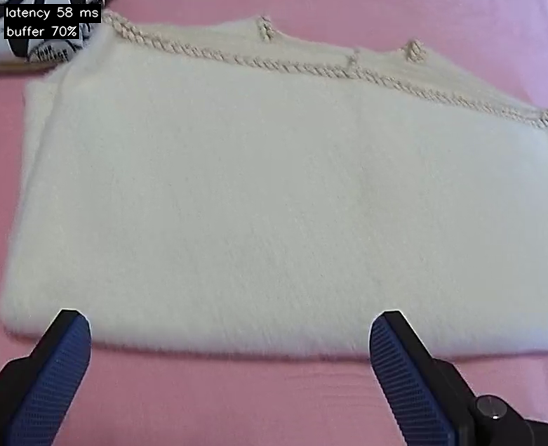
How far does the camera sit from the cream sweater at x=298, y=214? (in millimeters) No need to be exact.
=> 342 mm
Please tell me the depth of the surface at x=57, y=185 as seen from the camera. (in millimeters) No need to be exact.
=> 303 mm
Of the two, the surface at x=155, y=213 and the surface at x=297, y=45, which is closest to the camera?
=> the surface at x=155, y=213
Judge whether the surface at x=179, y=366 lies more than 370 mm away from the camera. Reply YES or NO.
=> NO
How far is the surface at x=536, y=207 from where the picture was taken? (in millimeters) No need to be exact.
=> 401 mm
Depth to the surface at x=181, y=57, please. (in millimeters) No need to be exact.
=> 377 mm
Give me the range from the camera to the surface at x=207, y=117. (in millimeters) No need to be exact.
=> 361 mm
